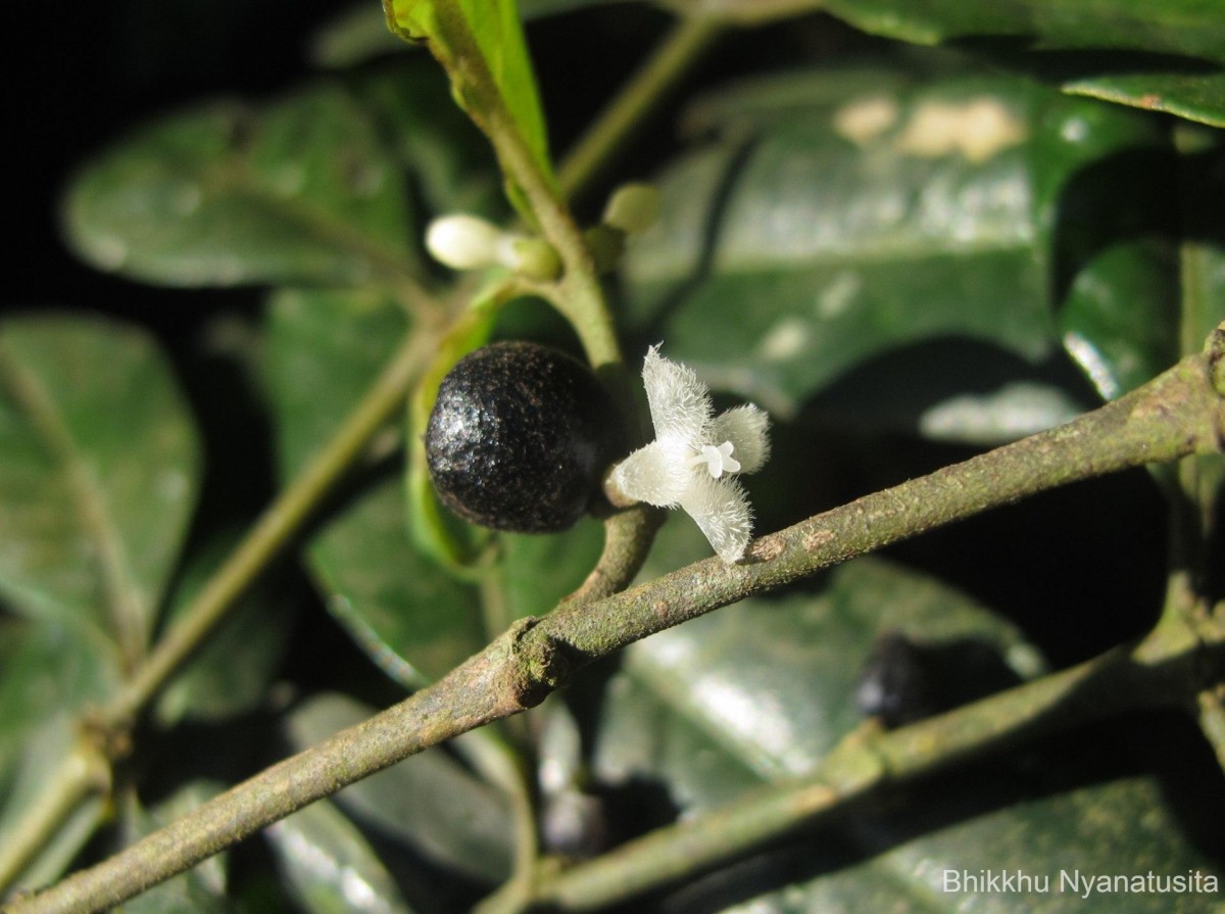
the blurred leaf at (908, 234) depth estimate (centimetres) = 8.7
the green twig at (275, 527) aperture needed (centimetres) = 0.2
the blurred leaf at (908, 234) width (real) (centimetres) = 1.7
